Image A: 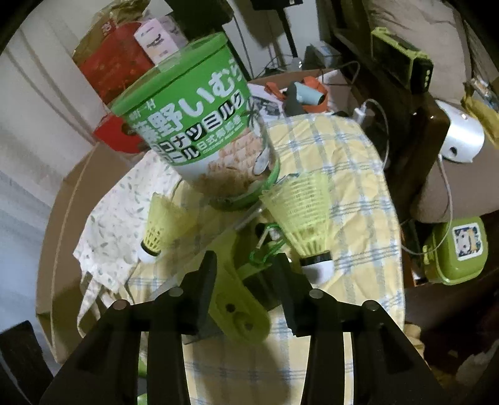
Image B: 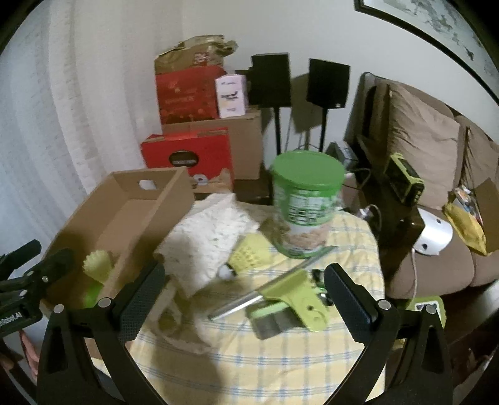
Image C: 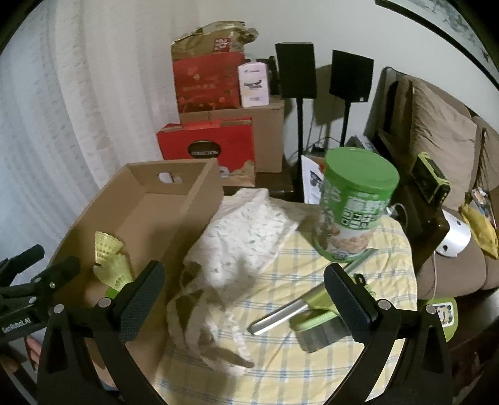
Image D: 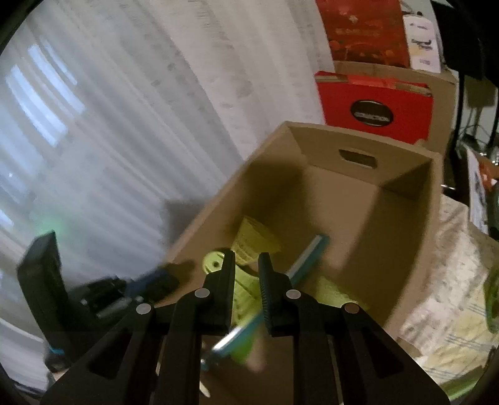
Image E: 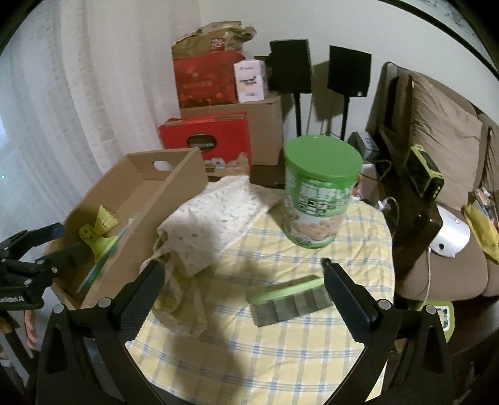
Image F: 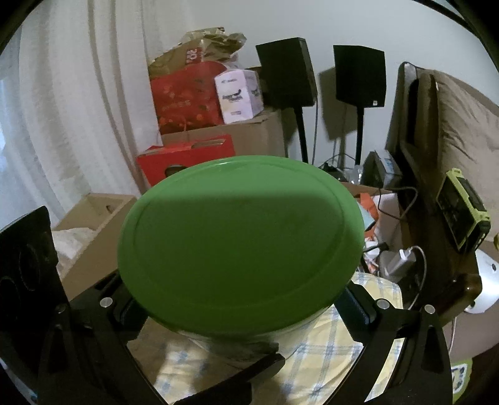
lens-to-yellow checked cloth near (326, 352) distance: 5.4 inches
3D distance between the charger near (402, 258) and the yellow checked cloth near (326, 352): 12.3 inches
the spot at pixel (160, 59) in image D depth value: 7.2 inches
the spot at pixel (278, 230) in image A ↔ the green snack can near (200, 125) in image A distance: 4.3 inches
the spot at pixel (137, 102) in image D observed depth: 9.4 inches
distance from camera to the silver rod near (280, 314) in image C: 8.4 inches
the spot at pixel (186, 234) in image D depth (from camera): 8.8 inches
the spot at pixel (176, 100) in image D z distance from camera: 9.3 inches
